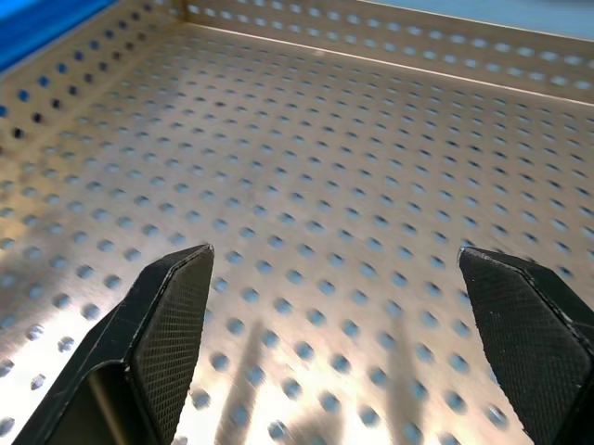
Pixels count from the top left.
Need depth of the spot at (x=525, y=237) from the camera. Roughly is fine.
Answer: 20 centimetres from the camera.
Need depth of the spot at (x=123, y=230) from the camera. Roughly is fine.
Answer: 19 centimetres from the camera.
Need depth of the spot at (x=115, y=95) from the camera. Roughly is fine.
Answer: 25 centimetres from the camera.
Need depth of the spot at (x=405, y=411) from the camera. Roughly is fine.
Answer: 14 centimetres from the camera.
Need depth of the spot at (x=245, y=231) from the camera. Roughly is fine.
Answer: 19 centimetres from the camera.
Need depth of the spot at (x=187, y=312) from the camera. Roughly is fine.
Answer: 8 centimetres from the camera.
